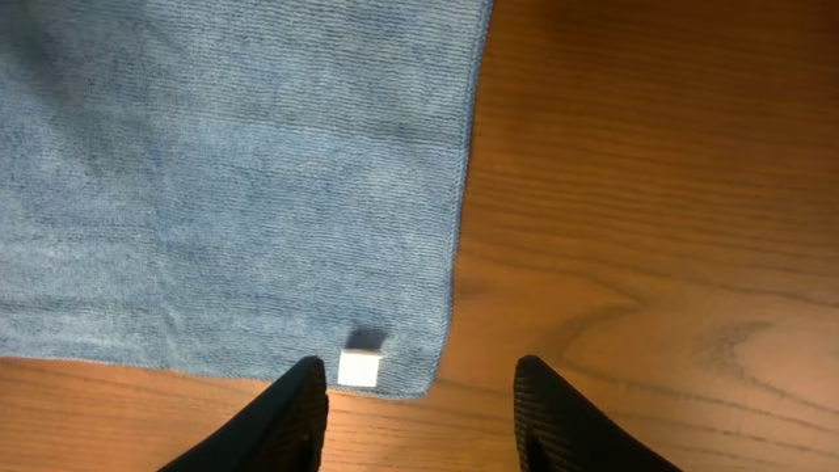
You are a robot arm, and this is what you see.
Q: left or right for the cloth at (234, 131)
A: left
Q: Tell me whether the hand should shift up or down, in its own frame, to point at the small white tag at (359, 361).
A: down
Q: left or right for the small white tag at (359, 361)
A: left
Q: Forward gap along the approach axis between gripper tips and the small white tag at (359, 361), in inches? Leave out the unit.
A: 4.4
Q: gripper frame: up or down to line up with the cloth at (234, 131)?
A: up
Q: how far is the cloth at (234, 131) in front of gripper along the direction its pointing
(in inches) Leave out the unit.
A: 4.9
